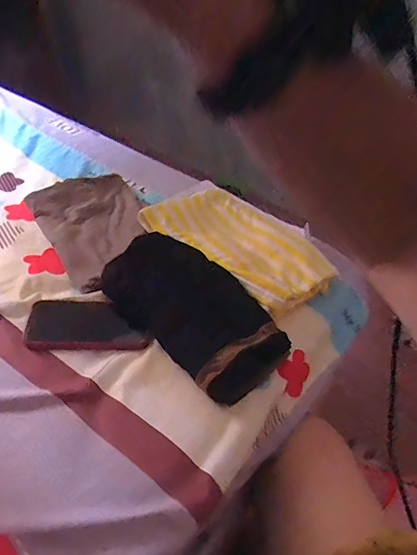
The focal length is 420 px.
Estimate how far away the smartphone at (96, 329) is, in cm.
56.2
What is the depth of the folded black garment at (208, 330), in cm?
56.2
